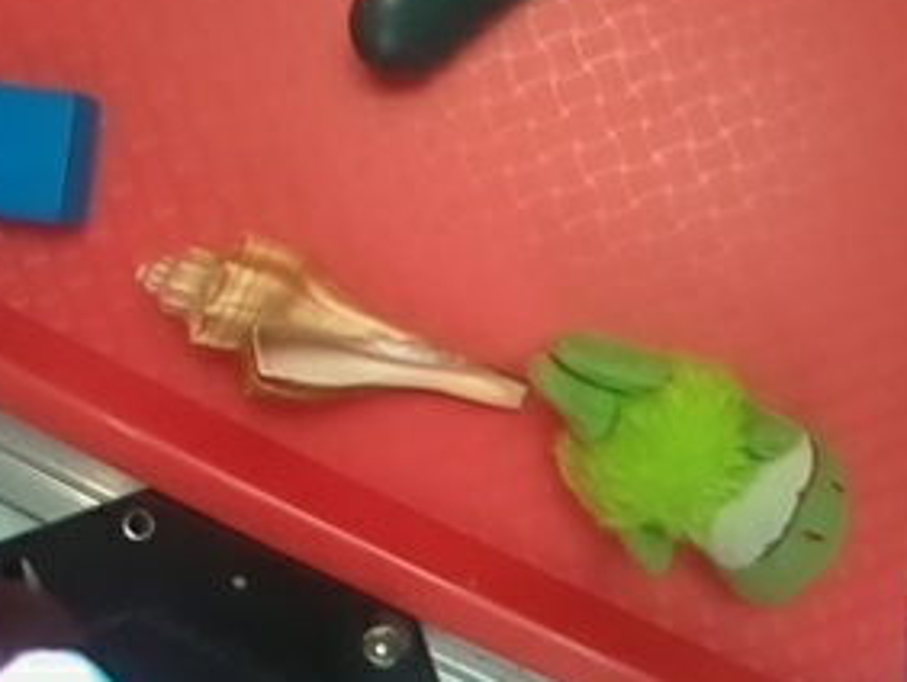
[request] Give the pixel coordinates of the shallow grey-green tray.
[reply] not found
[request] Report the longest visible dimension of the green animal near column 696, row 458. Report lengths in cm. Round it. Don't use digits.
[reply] seven centimetres
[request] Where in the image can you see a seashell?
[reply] column 316, row 326
